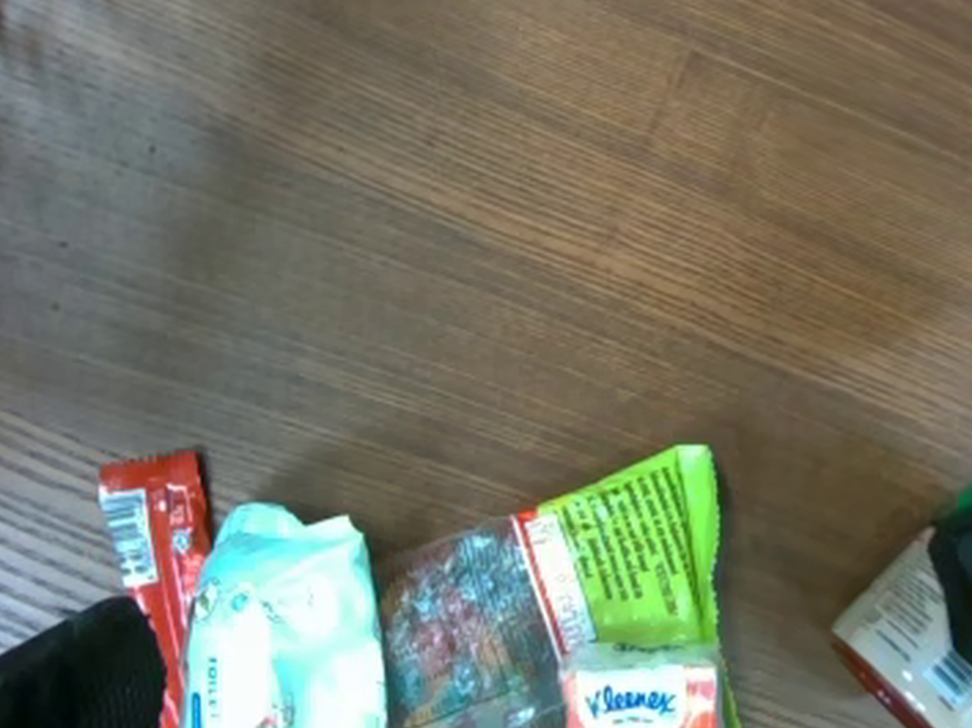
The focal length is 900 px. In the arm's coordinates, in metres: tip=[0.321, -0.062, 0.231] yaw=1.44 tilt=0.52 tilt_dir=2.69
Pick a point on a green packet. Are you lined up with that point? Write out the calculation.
Green packet: pixel (621, 539)
Spot straight below the gripper: (490, 438)
Error right in the image ≈ 0.046 m
Error up in the image ≈ -0.033 m
Image right, in the arm's axes = (cos(yaw), sin(yaw)) = (cos(1.44), sin(1.44)) = (0.130, 0.991)
Image up, in the arm's axes = (-sin(yaw), cos(yaw)) = (-0.991, 0.130)
Move = error right × image right + error up × image up = 0.046 × (0.130, 0.991) + (-0.033) × (-0.991, 0.130) = (0.039, 0.041) m
Goal = tip + move = (0.321, -0.062) + (0.039, 0.041) = (0.360, -0.021) m
Length of the move = √(0.039² + 0.041²) = 0.057 m
Lined up (within 0.02 m)? 0.057 ≥ 0.02, so no
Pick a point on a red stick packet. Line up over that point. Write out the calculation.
Red stick packet: pixel (152, 490)
Spot straight below the gripper: (490, 438)
Error right in the image ≈ -0.118 m
Error up in the image ≈ -0.018 m
Image right, in the arm's axes = (cos(yaw), sin(yaw)) = (cos(1.44), sin(1.44)) = (0.130, 0.991)
Image up, in the arm's axes = (-sin(yaw), cos(yaw)) = (-0.991, 0.130)
Move = error right × image right + error up × image up = -0.118 × (0.130, 0.991) + (-0.018) × (-0.991, 0.130) = (0.002, -0.119) m
Goal = tip + move = (0.321, -0.062) + (0.002, -0.119) = (0.323, -0.181) m
Length of the move = √(0.002² + (-0.119)²) = 0.119 m
Already lined up (within 0.02 m)? 0.119 ≥ 0.02, so no
